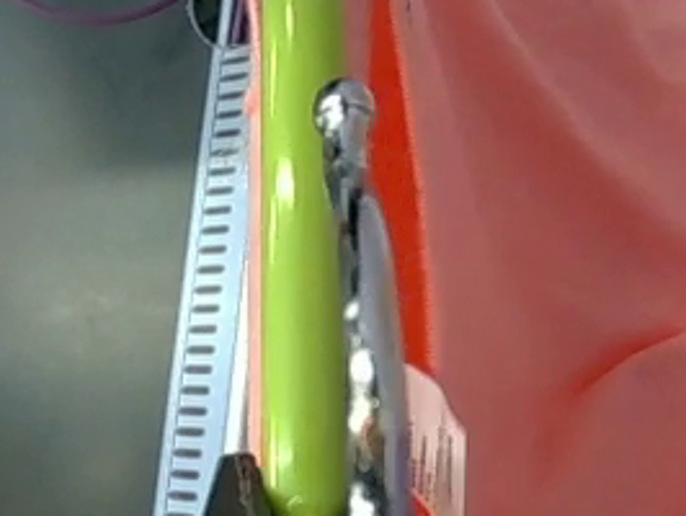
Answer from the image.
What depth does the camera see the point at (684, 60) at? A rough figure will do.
Around 0.35 metres.
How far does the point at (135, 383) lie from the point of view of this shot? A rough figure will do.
Around 0.55 metres.
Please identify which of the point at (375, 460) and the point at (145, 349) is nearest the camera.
The point at (375, 460).
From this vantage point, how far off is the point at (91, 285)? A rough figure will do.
Around 0.59 metres.
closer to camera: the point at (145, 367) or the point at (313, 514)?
The point at (313, 514).
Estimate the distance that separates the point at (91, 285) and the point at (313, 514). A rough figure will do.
Around 0.49 metres.
